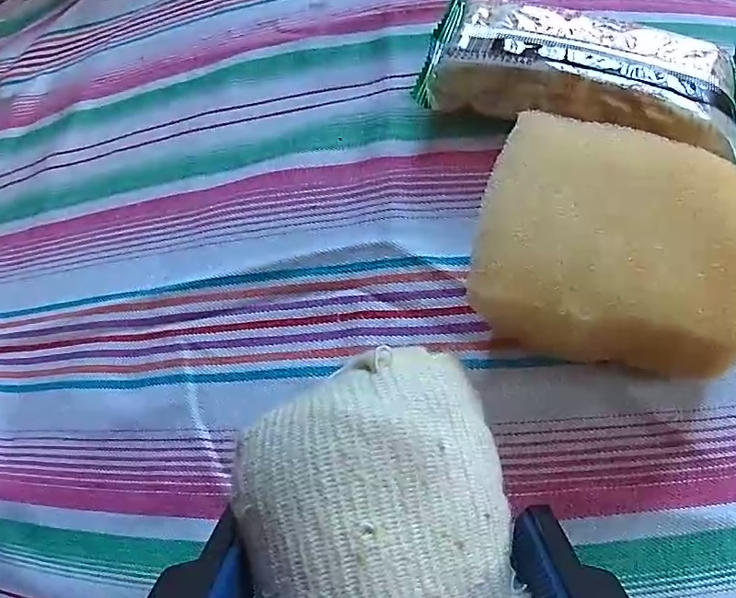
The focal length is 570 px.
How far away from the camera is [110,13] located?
26.8 centimetres

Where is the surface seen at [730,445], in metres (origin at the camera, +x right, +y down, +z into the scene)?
(0.089, 0.034, 0.115)

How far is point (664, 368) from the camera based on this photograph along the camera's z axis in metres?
0.111

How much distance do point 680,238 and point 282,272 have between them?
0.359ft

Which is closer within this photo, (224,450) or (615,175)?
(615,175)

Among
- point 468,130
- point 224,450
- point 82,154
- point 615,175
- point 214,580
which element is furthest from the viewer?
point 82,154

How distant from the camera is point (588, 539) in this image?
11.5 centimetres

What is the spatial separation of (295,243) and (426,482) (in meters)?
0.097

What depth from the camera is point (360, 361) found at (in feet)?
0.369

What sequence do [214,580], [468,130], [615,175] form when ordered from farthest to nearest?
[468,130], [615,175], [214,580]

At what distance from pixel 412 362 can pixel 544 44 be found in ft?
0.370

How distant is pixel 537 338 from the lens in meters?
0.117

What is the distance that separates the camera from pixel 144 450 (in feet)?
0.497

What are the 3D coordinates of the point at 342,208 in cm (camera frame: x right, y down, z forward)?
(-0.8, -2.8, 17.2)

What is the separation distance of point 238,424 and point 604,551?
3.93 inches

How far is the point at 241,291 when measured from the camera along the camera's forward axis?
0.168 metres

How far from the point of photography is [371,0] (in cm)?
21.7

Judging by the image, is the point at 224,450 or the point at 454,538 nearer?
the point at 454,538

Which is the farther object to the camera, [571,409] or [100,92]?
[100,92]

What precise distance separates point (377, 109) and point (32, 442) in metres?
0.163

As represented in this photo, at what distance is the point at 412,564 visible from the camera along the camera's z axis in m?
0.088

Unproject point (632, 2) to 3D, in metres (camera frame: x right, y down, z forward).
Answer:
(0.104, -0.123, 0.188)

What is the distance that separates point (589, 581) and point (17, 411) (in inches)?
7.24
